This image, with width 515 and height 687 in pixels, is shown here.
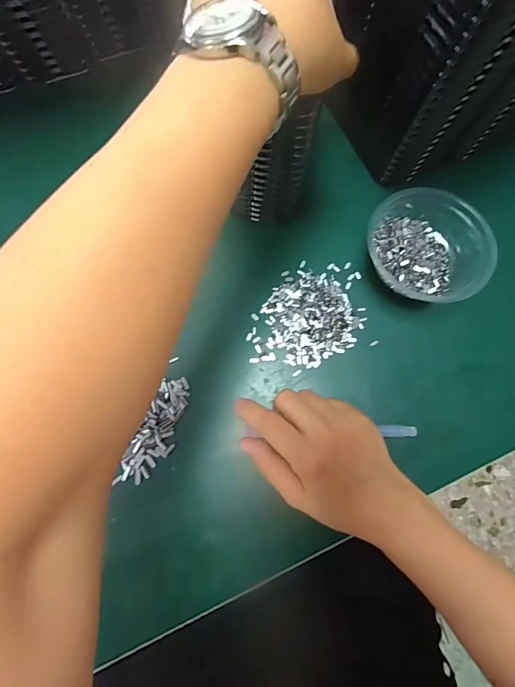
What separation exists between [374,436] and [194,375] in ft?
0.54

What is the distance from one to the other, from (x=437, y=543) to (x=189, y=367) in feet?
0.79

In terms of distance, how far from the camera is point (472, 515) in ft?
3.46

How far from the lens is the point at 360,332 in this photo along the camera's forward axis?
35.6 centimetres

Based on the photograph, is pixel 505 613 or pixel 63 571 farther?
pixel 505 613

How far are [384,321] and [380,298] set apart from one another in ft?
0.08

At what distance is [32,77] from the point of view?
413 mm

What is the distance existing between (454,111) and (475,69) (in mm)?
44

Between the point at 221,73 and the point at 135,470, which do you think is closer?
the point at 221,73

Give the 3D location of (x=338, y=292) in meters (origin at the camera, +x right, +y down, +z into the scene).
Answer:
(0.081, -0.052, 0.364)

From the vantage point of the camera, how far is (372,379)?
35.6 cm

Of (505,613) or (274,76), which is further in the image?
(505,613)

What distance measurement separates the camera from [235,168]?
145 millimetres

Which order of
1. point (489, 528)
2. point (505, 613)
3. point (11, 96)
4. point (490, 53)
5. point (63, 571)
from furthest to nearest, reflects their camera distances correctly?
1. point (489, 528)
2. point (11, 96)
3. point (505, 613)
4. point (490, 53)
5. point (63, 571)

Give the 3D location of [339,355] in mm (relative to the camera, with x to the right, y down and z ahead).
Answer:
(78, 9, 353)

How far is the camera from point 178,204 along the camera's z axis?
0.454 ft

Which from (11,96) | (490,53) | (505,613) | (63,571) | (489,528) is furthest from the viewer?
(489,528)

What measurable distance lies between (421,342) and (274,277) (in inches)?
6.15

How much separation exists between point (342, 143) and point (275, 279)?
18.6 cm

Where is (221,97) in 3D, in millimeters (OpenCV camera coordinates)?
(-13, -92, 130)

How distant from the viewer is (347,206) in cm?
39.3

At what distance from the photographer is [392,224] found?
352mm

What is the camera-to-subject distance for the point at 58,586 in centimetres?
12.5
